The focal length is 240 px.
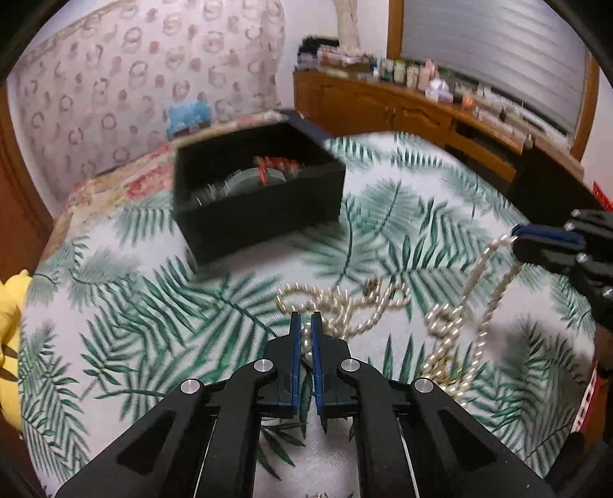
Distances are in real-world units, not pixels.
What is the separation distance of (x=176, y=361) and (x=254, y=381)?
0.092m

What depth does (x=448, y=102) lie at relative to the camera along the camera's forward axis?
3.022 ft

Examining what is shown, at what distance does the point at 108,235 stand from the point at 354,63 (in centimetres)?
175.0

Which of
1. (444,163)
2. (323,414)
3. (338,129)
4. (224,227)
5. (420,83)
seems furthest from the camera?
(338,129)

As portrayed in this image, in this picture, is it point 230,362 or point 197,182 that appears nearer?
point 230,362

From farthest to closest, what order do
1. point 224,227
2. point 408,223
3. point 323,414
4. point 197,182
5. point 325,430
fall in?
point 197,182
point 408,223
point 224,227
point 325,430
point 323,414

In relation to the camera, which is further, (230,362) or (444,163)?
(444,163)

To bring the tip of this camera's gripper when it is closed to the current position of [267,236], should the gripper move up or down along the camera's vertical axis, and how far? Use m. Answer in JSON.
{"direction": "up", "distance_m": 0.054}

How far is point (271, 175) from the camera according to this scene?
0.201 metres

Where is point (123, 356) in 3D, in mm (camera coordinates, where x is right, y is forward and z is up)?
(-135, 124, -70)

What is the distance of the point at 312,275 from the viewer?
6.78 inches

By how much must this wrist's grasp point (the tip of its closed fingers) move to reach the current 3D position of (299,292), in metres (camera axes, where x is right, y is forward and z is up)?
(-0.005, 0.033, 0.013)

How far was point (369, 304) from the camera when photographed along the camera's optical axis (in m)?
0.157

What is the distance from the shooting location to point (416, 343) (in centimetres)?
13.9

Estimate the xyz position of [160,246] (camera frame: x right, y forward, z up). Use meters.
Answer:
(-0.136, 0.189, 0.013)

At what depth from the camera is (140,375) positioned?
0.387 ft

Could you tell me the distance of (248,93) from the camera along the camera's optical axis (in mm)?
1583

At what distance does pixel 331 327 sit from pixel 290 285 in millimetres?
42

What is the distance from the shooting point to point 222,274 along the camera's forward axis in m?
0.171

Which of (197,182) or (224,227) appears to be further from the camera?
(197,182)

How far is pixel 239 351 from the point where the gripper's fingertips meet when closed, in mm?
47

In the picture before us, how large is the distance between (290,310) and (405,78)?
70.99 inches

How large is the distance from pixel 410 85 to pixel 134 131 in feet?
6.769

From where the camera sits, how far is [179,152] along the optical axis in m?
0.200

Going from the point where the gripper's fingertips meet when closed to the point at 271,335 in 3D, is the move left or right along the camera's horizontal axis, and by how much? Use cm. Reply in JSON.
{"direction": "left", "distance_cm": 2.2}

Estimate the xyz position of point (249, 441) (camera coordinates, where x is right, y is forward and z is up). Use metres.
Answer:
(-0.016, 0.049, -0.049)

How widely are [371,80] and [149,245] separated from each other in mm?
1653
